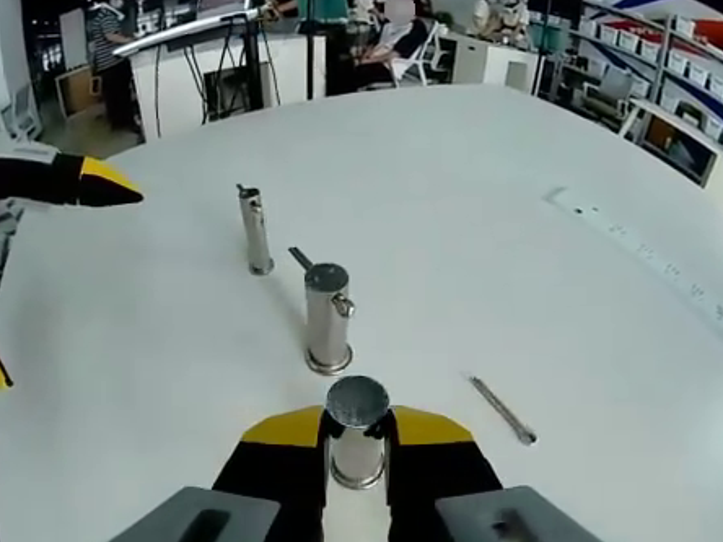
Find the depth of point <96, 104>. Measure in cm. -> Around 297.8 centimeters.
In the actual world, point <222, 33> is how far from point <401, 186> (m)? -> Estimated: 0.483 meters.
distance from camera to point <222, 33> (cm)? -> It's about 48.8 centimeters away.
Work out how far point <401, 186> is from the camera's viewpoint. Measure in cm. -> Looks like 34.5 centimeters.
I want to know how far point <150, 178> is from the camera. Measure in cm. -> It's about 34.6 centimeters away.
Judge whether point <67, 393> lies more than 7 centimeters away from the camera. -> yes
